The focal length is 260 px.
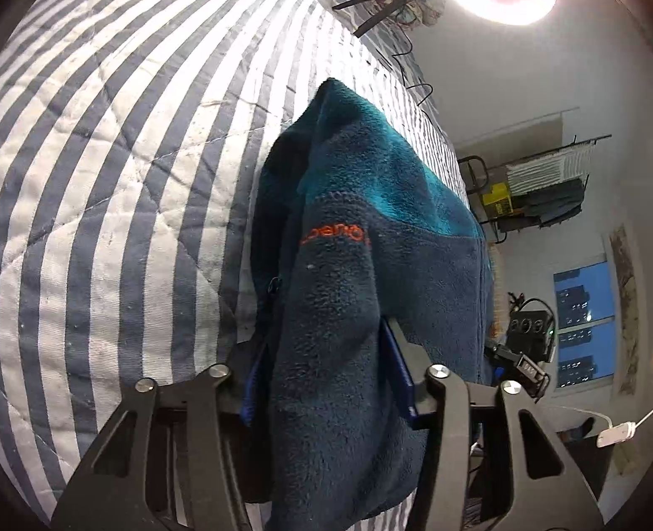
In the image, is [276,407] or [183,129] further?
[183,129]

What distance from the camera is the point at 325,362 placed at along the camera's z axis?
0.08m

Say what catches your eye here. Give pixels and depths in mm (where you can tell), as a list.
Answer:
- ring light [501, 4]
- striped quilt [116, 180]: 85 mm
- clothes rack [543, 184]
- window [585, 322]

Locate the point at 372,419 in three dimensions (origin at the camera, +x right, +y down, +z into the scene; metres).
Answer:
(0.018, 0.060, 0.085)

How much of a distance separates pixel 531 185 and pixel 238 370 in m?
2.84

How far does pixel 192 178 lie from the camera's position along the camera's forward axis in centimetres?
11.7

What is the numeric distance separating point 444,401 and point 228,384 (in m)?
0.07

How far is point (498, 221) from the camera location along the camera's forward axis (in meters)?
2.54

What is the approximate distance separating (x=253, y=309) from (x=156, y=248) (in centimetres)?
6.1

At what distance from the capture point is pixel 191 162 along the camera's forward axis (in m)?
0.12

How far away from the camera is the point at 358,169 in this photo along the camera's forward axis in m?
0.10

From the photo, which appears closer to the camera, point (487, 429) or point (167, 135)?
point (487, 429)

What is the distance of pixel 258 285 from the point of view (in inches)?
5.41

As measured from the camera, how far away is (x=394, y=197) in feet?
0.38

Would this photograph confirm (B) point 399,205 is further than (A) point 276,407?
Yes

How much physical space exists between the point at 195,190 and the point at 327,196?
0.07 metres

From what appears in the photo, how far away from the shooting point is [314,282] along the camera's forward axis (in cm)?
8.7

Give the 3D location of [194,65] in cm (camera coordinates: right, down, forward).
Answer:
(-9.2, -13.7, 11.8)
